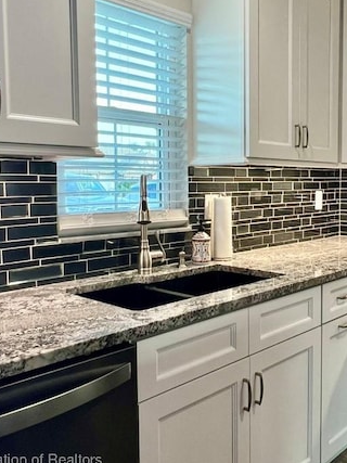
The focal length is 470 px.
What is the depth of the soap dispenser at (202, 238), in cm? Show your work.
Edges: (201, 219), (201, 263)
Physical span: about 20.2 cm
Span in the image = 263 - 219 = 44 px
Depth = focal length * physical span / span in the image = 470 * 20.2 / 44 = 215.8 cm
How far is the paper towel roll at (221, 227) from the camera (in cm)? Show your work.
Edges: (221, 195), (222, 260)
Physical span: about 30.4 cm
Span in the image = sqrt((222 - 221)^2 + (260 - 195)^2) = 65 px
Depth = focal length * physical span / span in the image = 470 * 30.4 / 65 = 219.8 cm
